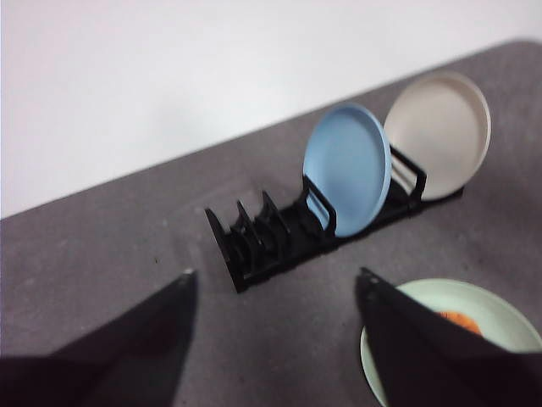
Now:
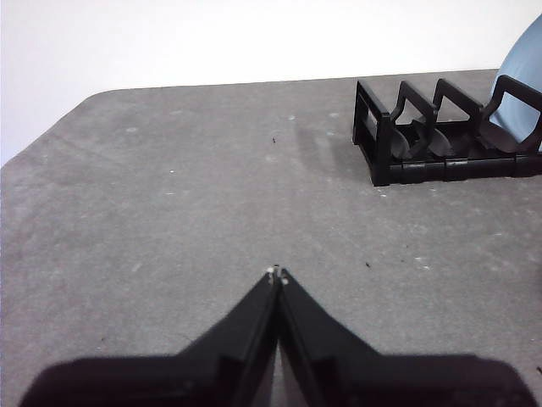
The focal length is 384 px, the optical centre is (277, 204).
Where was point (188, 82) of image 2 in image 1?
[60, 194]
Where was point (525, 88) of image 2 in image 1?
[317, 191]
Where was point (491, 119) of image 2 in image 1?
[308, 199]
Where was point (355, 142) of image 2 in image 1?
[218, 247]
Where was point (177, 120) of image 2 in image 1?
[66, 256]
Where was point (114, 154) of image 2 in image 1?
[27, 321]
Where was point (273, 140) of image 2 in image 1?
[155, 259]
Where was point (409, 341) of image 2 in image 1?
out of view
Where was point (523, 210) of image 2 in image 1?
[331, 289]
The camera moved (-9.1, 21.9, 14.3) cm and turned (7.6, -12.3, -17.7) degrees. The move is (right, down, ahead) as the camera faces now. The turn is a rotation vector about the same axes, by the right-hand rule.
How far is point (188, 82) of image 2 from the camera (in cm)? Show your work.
Match in image 1: (60, 194)
Lens distortion: small
With the camera's turn undone = (60, 194) rotated by (-7.6, 12.3, 17.7) degrees = (162, 195)
Shift in y = 195 − 82 = 113 px
Pixels from centre = 195 − 204 = -9 px
Depth = (focal length × move down − pixels from centre × move ahead) ÷ shift = (384 × 21.9 − (-9) × 14.3) ÷ 113 = (8409.6 − (-128.7)) ÷ 113 = 8538.3 ÷ 113 = 75.6 cm
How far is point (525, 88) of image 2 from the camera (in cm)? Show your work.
Match in image 1: (317, 191)
Lens distortion: small
With the camera's turn undone = (317, 191) rotated by (-7.6, 12.3, 17.7) degrees = (397, 269)
Shift in y = 269 − 88 = 181 px
Pixels from centre = 269 − 204 = 65 px
Depth = (focal length × move down − pixels from centre × move ahead) ÷ shift = (384 × 21.9 − 65 × 14.3) ÷ 181 = (8409.6 − 929.5) ÷ 181 = 7480.1 ÷ 181 = 41.3 cm
